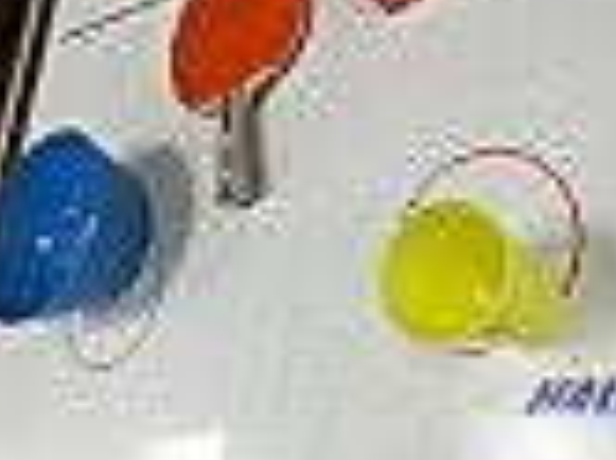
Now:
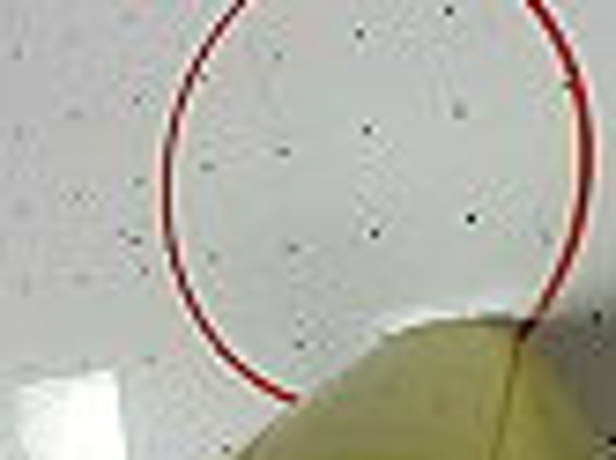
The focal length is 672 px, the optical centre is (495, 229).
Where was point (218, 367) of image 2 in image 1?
hidden
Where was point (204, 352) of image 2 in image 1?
hidden
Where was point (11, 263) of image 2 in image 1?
[312, 280]
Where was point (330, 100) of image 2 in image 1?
hidden
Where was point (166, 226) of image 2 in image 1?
hidden
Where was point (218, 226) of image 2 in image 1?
hidden
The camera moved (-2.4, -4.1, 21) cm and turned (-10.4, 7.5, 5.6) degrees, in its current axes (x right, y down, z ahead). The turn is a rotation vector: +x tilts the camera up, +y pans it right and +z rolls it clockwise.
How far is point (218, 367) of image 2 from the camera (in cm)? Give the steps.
In image 1: hidden, so can't triangulate
Estimated depth ≈ 17.6 cm
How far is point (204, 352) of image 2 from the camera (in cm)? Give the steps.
In image 1: hidden, so can't triangulate
Estimated depth ≈ 17.8 cm
